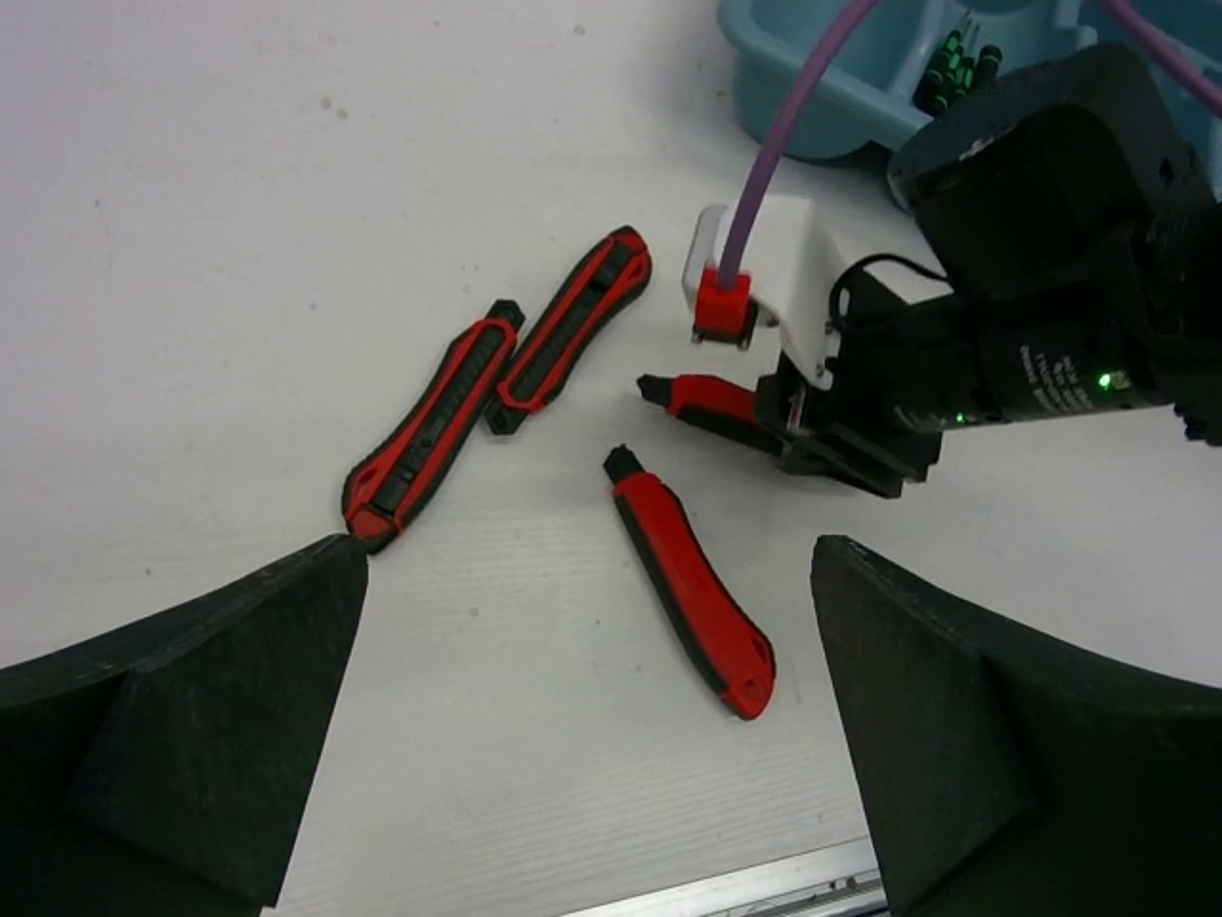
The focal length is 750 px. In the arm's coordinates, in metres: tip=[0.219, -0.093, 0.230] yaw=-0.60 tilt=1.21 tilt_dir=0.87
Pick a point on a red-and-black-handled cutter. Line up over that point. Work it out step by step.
Red-and-black-handled cutter: pixel (722, 640)
Spot straight below the gripper: (490, 647)
Error right in the image ≈ 0.118 m
Error up in the image ≈ 0.003 m
Image right, in the arm's axes = (cos(yaw), sin(yaw)) = (cos(-0.60), sin(-0.60)) = (0.825, -0.565)
Image up, in the arm's axes = (-sin(yaw), cos(yaw)) = (0.565, 0.825)
Move = error right × image right + error up × image up = 0.118 × (0.825, -0.565) + 0.003 × (0.565, 0.825) = (0.099, -0.064) m
Target = tip + move = (0.219, -0.093) + (0.099, -0.064) = (0.318, -0.157) m
Distance to move = √(0.099² + (-0.064)²) = 0.118 m
Lined up before the move (within 0.02 m)? 0.118 ≥ 0.02, so no
